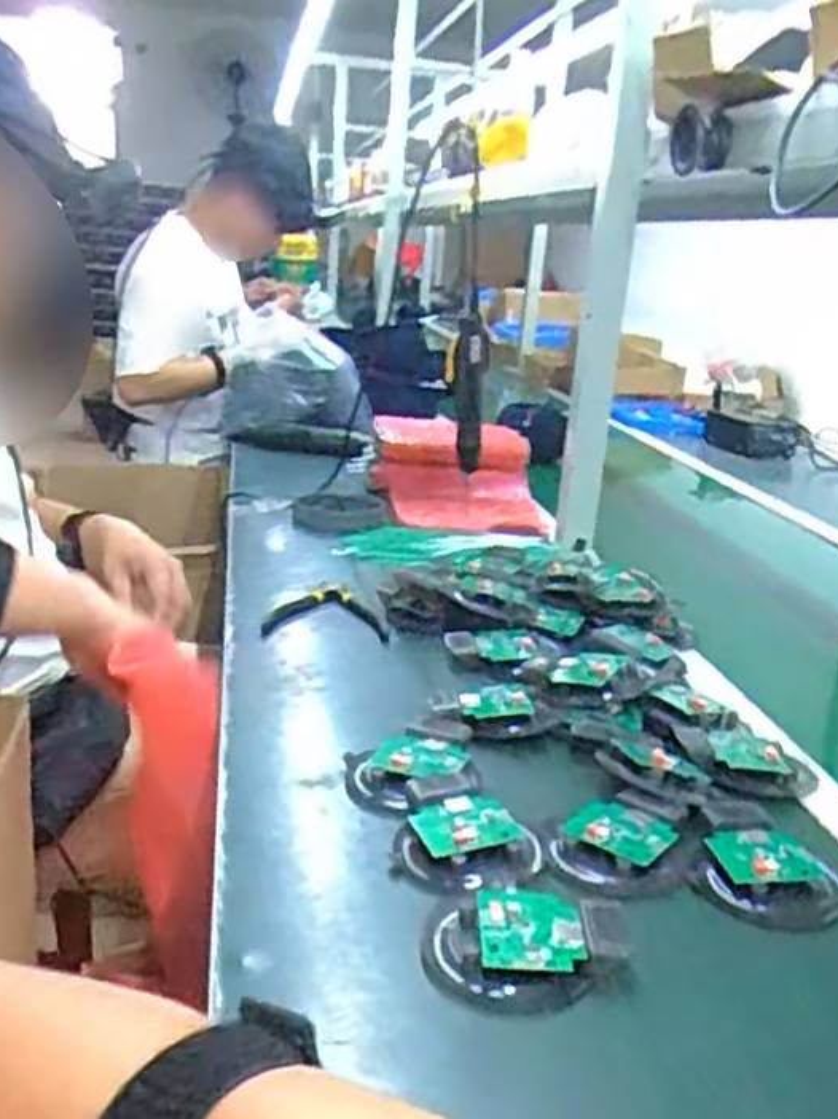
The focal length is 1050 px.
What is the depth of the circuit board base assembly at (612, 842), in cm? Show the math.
Edges: (547, 848), (693, 848)
Physical size parallel to the image plane ≈ 9.2 cm
Apparent size = 693 - 547 = 146 px
Distance from the camera = focal length · physical size / apparent size = 1050 · 9.2 / 146 = 66.2 cm
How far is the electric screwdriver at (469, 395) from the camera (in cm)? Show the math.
Edges: (472, 316), (463, 472)
Physical size parallel to the image plane ≈ 19.3 cm
Apparent size = √((472 - 463)² + (472 - 316)²) = 156 px
Distance from the camera = focal length · physical size / apparent size = 1050 · 19.3 / 156 = 129.9 cm
